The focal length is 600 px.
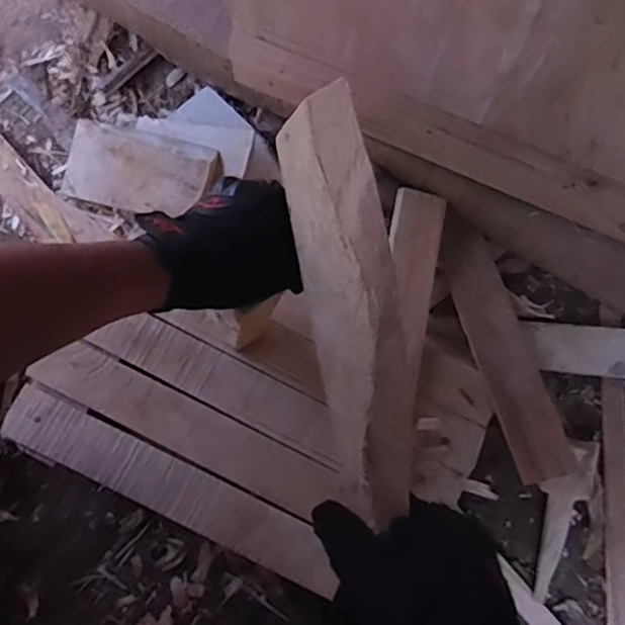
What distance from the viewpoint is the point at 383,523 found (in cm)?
35.3

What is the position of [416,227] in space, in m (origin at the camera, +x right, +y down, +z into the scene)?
(0.114, -0.094, 0.663)

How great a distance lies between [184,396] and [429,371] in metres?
0.253

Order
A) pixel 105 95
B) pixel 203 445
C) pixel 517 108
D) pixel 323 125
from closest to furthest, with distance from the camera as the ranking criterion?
1. pixel 323 125
2. pixel 517 108
3. pixel 203 445
4. pixel 105 95

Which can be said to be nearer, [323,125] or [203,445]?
[323,125]

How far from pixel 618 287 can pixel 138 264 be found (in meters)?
0.532

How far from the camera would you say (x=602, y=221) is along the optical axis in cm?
60.9

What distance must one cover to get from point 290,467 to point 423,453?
134 millimetres

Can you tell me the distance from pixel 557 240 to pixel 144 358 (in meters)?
0.454

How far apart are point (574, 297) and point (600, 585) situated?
0.308 meters

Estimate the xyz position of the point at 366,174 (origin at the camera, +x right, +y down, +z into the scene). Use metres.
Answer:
(0.031, -0.079, 0.347)

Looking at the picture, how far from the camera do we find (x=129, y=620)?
24.14 inches

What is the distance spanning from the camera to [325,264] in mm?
371

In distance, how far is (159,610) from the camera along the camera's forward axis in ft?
2.021

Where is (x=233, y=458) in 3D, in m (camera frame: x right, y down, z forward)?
(-0.077, 0.142, 0.589)

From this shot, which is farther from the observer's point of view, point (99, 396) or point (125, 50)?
point (125, 50)

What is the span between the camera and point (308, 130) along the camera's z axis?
0.379 metres

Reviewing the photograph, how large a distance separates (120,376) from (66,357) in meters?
0.059

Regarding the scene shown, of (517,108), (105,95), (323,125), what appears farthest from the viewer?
(105,95)

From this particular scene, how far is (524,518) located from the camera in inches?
25.13

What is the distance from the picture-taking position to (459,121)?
0.580 m

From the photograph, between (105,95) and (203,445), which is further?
(105,95)

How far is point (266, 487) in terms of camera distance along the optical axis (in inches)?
22.75
